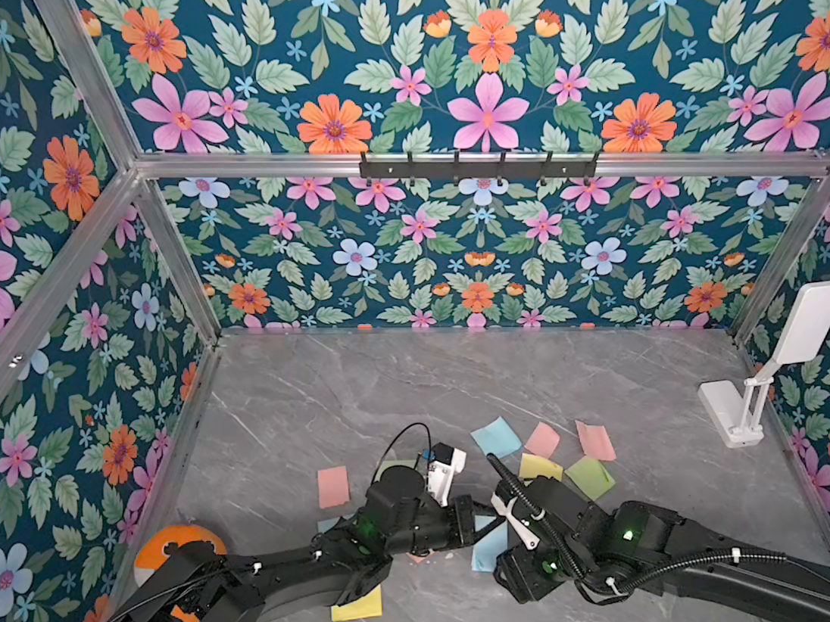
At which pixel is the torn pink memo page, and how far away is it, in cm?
(542, 441), 104.8 cm
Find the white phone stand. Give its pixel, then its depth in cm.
(735, 412), 102.0 cm
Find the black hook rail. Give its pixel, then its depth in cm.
(410, 170), 93.5 cm
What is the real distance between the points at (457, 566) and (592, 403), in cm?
43.1
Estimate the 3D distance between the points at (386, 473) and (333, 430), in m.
0.401
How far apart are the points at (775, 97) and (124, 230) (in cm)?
110.0
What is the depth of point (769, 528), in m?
0.946
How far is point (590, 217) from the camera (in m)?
1.052
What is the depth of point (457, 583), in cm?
88.2
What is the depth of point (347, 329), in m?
1.248
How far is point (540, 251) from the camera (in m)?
1.114
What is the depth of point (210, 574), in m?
0.472
